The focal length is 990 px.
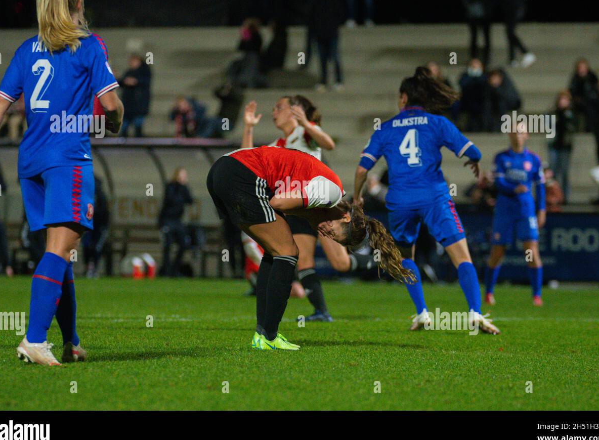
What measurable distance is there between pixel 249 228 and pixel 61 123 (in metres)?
1.53

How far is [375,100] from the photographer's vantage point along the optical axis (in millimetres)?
26101

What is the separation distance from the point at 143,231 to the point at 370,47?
10.5m

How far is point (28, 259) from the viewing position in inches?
811

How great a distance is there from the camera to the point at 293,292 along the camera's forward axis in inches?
572

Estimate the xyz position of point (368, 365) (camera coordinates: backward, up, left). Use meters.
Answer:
(-6.46, -0.95, -0.45)

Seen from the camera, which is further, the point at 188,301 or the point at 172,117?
the point at 172,117

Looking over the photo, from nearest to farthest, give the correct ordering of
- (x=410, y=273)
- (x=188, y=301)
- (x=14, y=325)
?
(x=410, y=273) → (x=14, y=325) → (x=188, y=301)

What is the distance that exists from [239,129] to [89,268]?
6.23 metres

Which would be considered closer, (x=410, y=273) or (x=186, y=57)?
(x=410, y=273)

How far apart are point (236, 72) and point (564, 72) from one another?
890cm

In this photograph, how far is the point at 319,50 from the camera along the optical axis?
81.5ft

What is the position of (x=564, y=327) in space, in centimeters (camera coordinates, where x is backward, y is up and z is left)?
(-999, -109, -268)

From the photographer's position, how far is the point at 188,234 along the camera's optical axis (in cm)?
2096

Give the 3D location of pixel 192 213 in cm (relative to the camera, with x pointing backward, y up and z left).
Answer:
(-2119, 15, 230)

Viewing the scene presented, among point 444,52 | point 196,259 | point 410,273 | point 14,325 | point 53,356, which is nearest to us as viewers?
point 53,356

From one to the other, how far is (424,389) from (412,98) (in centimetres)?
434

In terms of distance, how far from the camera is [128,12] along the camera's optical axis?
2646 cm

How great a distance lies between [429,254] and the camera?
19.0 m

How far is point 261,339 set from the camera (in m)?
7.18

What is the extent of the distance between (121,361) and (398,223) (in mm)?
3555

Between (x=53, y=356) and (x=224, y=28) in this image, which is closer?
(x=53, y=356)

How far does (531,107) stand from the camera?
25.2m
